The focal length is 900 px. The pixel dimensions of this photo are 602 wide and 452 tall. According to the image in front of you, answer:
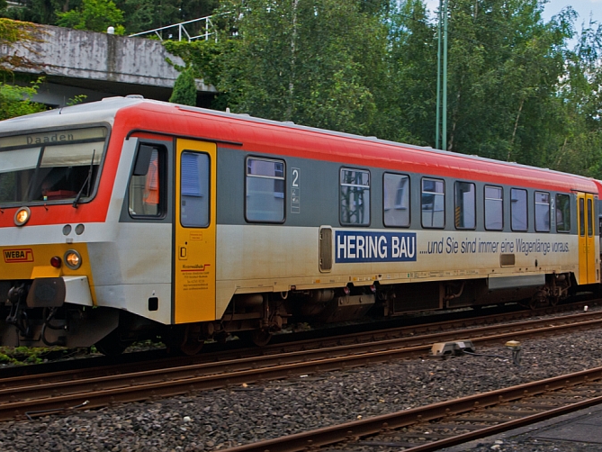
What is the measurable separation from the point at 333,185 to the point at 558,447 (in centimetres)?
716

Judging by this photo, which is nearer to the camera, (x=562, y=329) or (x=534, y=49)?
(x=562, y=329)

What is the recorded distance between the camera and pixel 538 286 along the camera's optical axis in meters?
20.1

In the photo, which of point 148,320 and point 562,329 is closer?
point 148,320

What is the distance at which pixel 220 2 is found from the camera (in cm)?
3437

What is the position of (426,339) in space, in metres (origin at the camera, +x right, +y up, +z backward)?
(2.07, -1.88, -14.80)

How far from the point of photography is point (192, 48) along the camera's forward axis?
33402mm

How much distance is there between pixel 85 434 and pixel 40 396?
6.52 feet

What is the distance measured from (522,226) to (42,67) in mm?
16779

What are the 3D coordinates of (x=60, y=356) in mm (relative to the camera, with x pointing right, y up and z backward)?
(-3417, -1855, -13071)

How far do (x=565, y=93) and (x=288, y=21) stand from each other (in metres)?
18.8

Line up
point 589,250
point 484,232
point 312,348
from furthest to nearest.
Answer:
point 589,250 > point 484,232 > point 312,348

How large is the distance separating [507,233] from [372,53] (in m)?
17.2

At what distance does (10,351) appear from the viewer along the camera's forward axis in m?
13.1

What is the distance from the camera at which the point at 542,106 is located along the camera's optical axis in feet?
126

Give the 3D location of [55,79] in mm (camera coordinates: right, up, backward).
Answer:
(-7991, 4767, -30011)

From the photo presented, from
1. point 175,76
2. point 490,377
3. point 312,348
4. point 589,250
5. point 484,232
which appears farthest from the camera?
point 175,76

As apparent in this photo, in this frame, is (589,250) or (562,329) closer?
(562,329)

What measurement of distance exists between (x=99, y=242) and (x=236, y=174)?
7.78 feet

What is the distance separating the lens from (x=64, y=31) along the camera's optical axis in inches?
1155

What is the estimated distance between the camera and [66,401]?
875cm

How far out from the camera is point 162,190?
11088 millimetres

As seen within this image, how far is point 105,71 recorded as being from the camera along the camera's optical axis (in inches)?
1197
